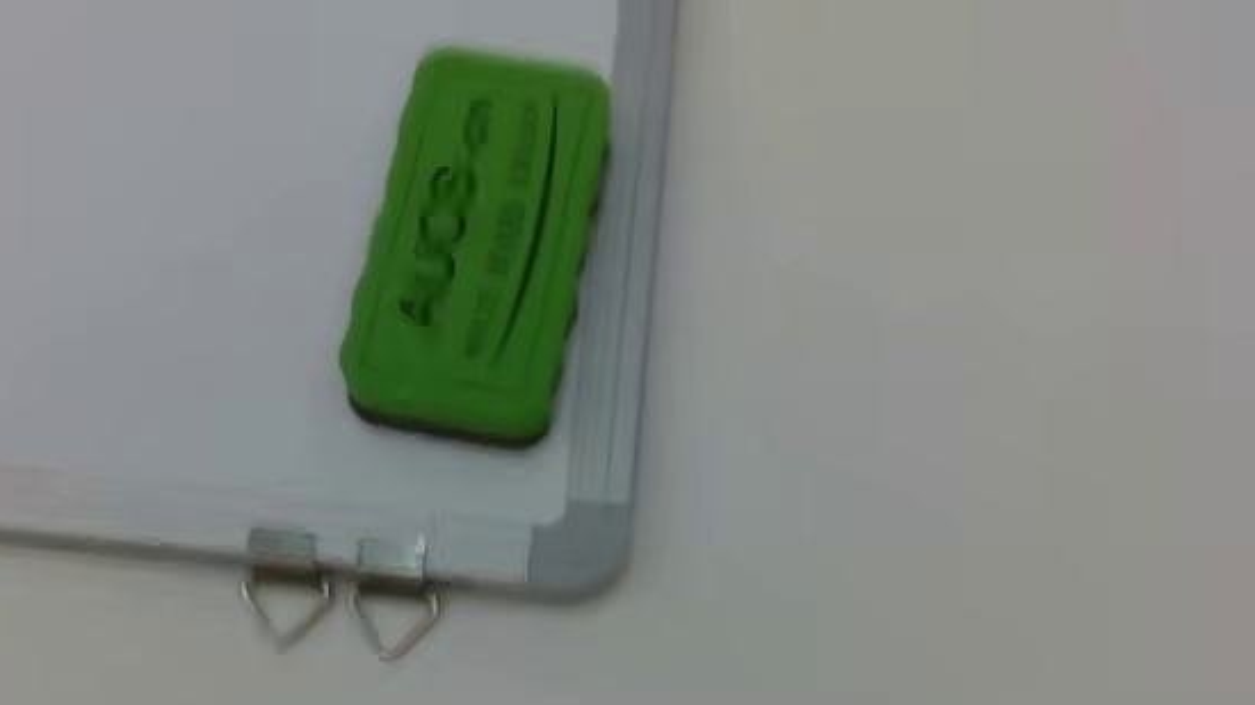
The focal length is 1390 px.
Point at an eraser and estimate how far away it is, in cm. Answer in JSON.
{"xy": [475, 245], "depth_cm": 38.5}
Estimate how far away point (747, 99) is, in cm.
43.0
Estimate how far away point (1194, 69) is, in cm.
43.6
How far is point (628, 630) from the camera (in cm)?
37.1
